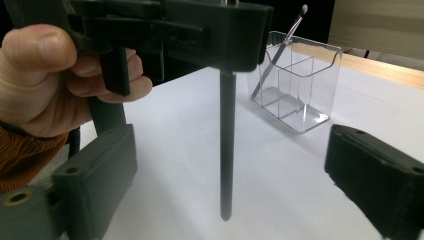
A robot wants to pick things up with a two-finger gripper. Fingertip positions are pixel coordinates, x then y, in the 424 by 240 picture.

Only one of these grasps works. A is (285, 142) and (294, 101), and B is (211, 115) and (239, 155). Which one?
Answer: B

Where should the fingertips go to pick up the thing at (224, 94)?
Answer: [[203, 112], [246, 165]]

